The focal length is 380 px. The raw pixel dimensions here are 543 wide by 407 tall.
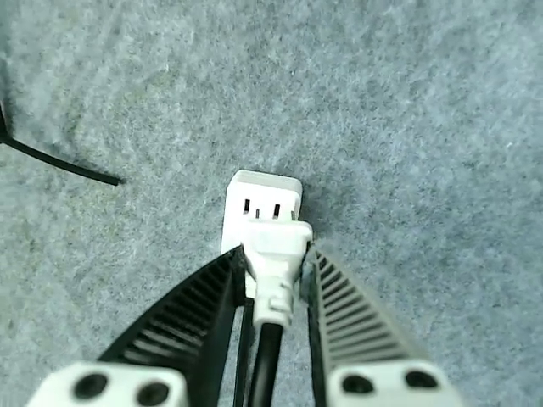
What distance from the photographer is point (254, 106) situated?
16.0 centimetres

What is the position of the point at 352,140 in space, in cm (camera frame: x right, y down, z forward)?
(3.4, -2.7, 16.0)

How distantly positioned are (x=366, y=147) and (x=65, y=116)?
131 millimetres

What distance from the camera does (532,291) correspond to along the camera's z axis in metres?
0.172

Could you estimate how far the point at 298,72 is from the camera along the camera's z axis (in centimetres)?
15.4

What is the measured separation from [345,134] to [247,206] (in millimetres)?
51

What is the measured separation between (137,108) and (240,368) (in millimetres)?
135

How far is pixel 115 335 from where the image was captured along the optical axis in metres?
0.201

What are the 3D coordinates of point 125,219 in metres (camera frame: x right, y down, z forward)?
(-0.069, 0.007, 0.181)

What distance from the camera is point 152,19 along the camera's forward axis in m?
0.154

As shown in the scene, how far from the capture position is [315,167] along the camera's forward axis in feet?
0.541

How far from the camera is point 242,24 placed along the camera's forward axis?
15.1cm

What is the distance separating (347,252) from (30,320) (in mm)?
169

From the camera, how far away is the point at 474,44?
14.6 centimetres

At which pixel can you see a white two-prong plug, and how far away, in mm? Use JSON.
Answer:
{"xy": [277, 246], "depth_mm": 129}

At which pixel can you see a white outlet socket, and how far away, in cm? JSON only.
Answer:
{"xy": [262, 191], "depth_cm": 14.7}

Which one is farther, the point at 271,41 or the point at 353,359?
the point at 271,41

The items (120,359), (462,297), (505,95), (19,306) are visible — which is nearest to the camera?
(120,359)
